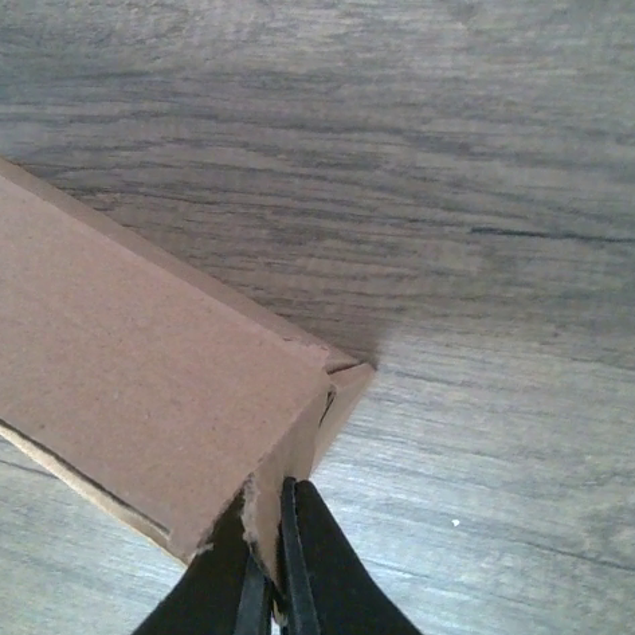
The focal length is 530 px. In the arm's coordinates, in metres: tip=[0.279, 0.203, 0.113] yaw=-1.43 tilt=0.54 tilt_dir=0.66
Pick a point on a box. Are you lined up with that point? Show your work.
Box: at (168, 396)
Going straight down, the gripper lands at: (353, 424)
Error right in the image ≈ -0.015 m
Error up in the image ≈ 0.021 m
Image right, in the arm's axes = (cos(yaw), sin(yaw)) = (cos(-1.43), sin(-1.43)) = (0.140, -0.990)
Image up, in the arm's axes = (-sin(yaw), cos(yaw)) = (0.990, 0.140)
Move = error right × image right + error up × image up = -0.015 × (0.140, -0.990) + 0.021 × (0.990, 0.140) = (0.019, 0.018) m
Goal = tip + move = (0.279, 0.203) + (0.019, 0.018) = (0.298, 0.221) m
Distance to move = √(0.019² + 0.018²) = 0.026 m
Lined up (within 0.02 m)? 0.026 ≥ 0.02, so no
